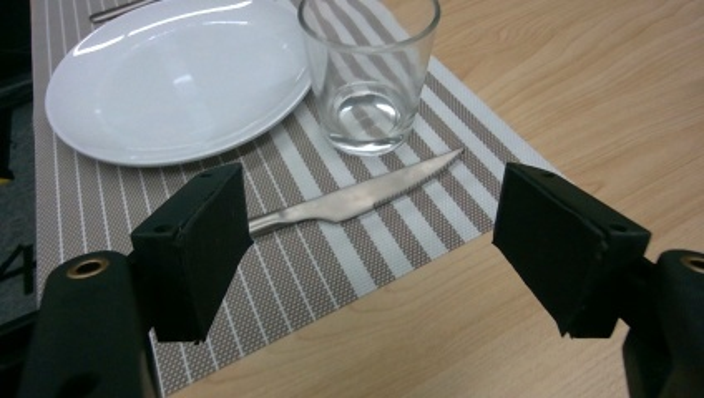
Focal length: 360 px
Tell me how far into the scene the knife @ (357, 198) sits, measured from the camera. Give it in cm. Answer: 21.8 cm, roughly.
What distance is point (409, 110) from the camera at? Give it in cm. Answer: Around 21.5 cm.
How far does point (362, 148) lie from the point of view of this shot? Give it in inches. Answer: Approximately 9.2 in.
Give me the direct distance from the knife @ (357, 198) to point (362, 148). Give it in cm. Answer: It's about 3.6 cm.
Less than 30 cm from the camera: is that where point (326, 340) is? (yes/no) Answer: yes
